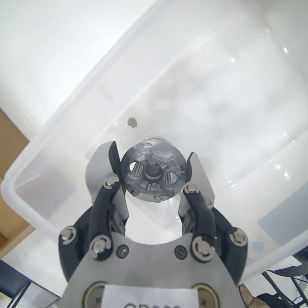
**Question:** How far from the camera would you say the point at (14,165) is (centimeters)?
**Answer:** 13.2 cm

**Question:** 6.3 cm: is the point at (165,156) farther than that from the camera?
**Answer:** yes

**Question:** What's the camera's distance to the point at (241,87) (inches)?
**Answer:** 6.3 in

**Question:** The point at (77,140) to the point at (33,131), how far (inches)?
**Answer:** 2.4 in

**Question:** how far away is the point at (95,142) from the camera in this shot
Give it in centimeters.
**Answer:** 17.7 cm

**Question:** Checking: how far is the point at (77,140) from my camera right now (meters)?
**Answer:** 0.174 m

